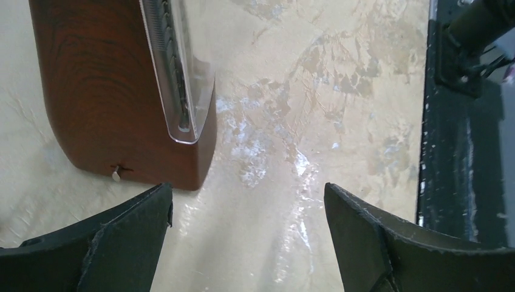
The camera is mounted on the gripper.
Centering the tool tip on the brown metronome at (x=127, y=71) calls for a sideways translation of 2.5 inches to the left.
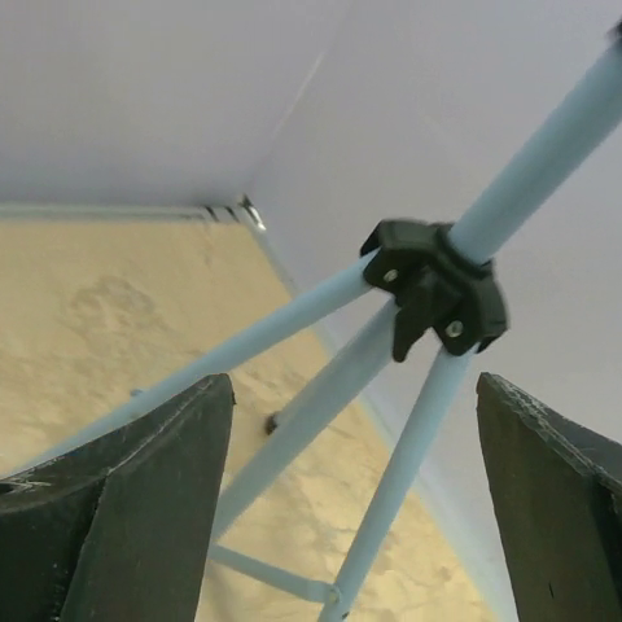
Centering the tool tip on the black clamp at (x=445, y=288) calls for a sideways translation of 1.3 inches to the right.
